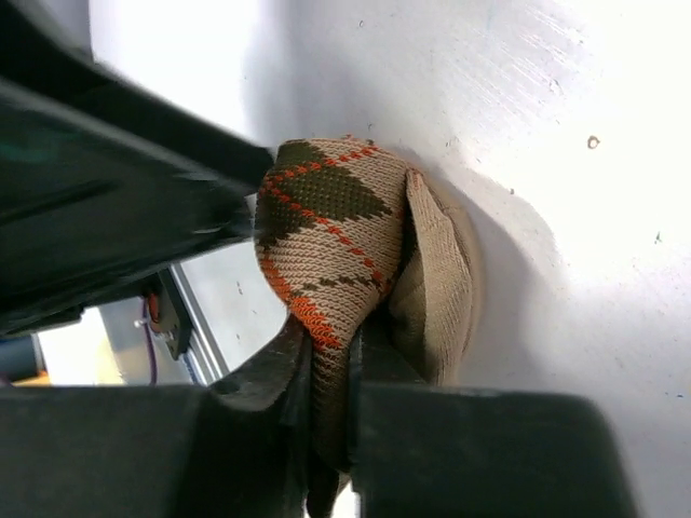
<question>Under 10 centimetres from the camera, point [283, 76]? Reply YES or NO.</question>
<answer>NO</answer>
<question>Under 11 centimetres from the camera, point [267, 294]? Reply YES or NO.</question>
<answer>NO</answer>
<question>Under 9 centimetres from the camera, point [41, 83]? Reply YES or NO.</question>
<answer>NO</answer>
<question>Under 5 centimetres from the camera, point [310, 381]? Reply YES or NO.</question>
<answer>NO</answer>
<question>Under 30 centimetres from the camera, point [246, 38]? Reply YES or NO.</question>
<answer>YES</answer>
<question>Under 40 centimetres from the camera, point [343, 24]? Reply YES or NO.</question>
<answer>YES</answer>
